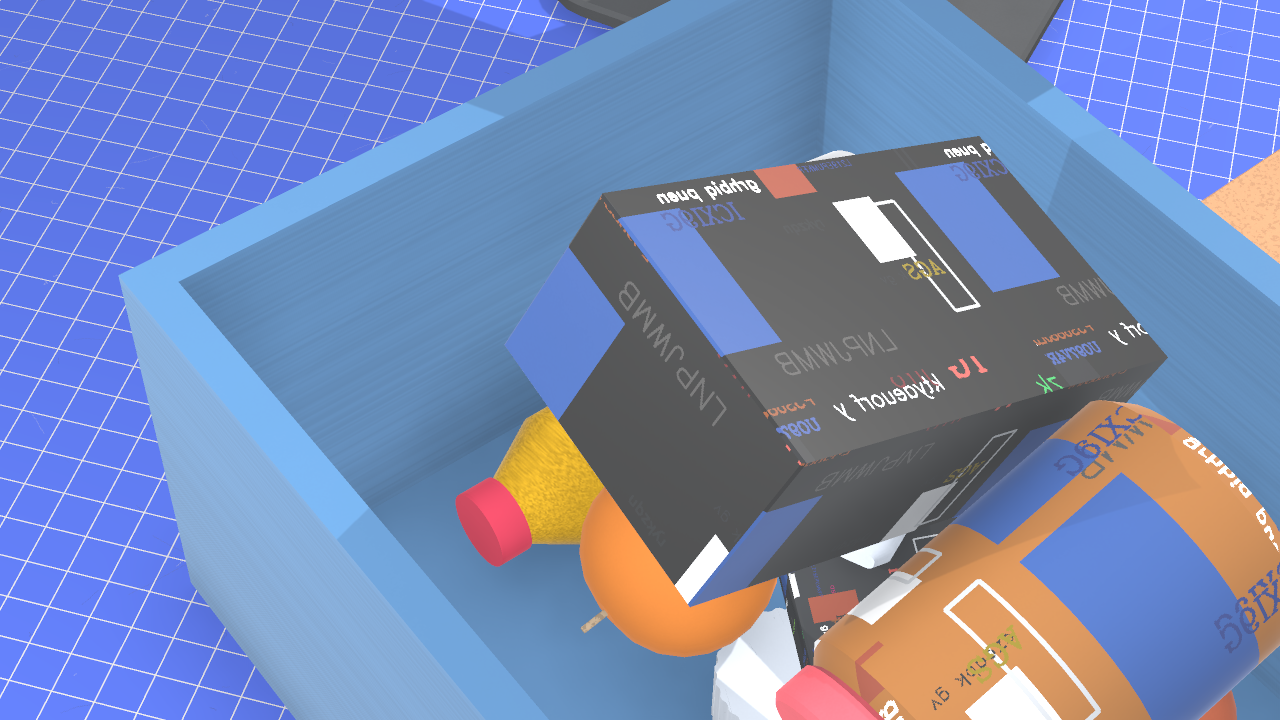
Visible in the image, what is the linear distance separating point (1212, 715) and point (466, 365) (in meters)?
0.294

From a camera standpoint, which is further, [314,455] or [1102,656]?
[314,455]

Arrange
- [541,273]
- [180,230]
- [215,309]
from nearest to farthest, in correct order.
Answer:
[215,309]
[541,273]
[180,230]

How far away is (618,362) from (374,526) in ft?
0.300

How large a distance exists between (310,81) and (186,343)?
1.140 feet

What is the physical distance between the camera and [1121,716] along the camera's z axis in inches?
24.49

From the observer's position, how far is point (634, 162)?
0.837m

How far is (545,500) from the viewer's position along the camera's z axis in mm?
827

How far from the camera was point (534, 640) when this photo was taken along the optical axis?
2.743 ft

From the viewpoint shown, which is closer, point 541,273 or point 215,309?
point 215,309

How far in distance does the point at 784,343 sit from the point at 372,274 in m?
0.211

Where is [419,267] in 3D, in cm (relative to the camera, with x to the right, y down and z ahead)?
(-7.7, -3.2, 79.6)

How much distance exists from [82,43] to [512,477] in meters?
0.353

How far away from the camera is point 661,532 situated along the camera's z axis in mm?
628

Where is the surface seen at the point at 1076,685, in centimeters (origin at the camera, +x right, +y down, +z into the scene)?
(11.7, 8.8, 61.7)

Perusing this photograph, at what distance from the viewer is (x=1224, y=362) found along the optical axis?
2.490 feet

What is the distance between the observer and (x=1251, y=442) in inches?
30.21

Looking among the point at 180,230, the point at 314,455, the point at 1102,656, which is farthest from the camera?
the point at 180,230

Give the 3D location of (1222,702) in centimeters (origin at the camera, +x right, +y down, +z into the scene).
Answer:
(19.5, 11.4, 76.6)

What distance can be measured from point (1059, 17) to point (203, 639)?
1.630ft

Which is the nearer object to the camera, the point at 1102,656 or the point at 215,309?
the point at 1102,656

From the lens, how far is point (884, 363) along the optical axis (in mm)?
634

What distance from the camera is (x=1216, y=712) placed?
2.500 feet
